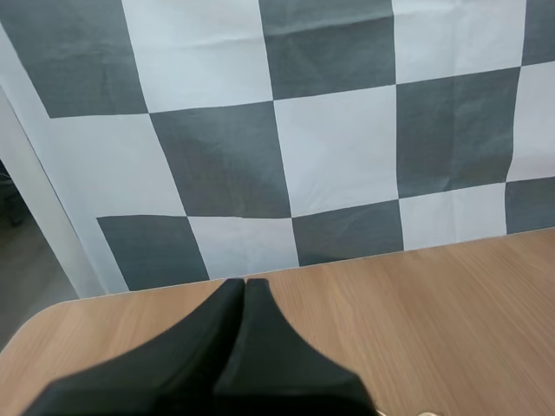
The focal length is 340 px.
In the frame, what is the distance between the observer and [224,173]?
1.473 ft

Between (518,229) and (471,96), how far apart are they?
0.715ft

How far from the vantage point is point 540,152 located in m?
0.457

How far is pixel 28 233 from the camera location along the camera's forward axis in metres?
2.213

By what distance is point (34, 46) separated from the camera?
39.6 cm

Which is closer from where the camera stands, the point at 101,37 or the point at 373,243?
the point at 101,37

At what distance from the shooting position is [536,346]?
33.9cm

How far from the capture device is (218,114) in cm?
42.1

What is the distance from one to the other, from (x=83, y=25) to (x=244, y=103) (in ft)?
0.662

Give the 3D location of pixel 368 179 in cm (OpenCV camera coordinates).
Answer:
(11.7, -3.8, 47.0)

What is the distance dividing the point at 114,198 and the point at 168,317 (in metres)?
0.194

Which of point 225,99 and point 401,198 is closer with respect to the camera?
point 225,99

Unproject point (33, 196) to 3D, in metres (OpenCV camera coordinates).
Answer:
(-0.355, -0.016, 0.473)

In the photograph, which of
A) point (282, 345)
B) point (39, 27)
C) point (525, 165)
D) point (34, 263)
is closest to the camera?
point (282, 345)

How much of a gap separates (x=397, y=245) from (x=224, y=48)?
1.164 feet

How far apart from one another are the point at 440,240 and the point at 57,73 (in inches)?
22.02

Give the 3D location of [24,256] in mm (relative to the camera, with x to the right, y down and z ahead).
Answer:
(-1530, 295, 1973)

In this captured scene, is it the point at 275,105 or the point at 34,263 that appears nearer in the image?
the point at 275,105

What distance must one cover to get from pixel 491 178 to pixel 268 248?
335 mm

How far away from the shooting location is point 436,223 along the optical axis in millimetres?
493

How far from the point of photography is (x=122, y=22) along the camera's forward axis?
0.383 meters

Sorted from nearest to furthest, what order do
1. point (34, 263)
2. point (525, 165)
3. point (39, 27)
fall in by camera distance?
point (39, 27) < point (525, 165) < point (34, 263)

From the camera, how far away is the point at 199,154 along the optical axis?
17.14 inches
